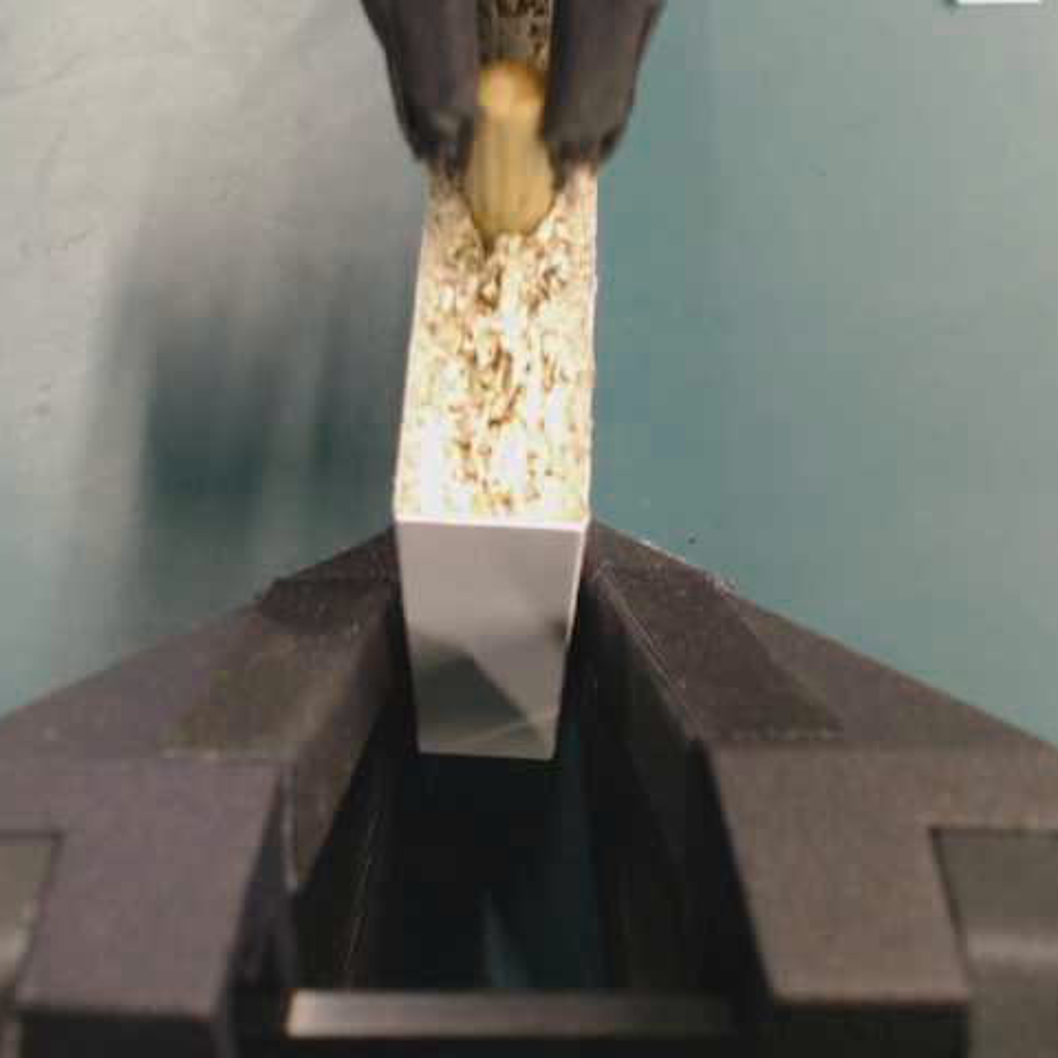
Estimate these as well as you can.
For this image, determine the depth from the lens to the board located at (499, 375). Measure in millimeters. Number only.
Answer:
118
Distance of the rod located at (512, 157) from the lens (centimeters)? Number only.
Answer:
11.7
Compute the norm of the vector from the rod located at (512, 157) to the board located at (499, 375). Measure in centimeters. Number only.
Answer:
1.8
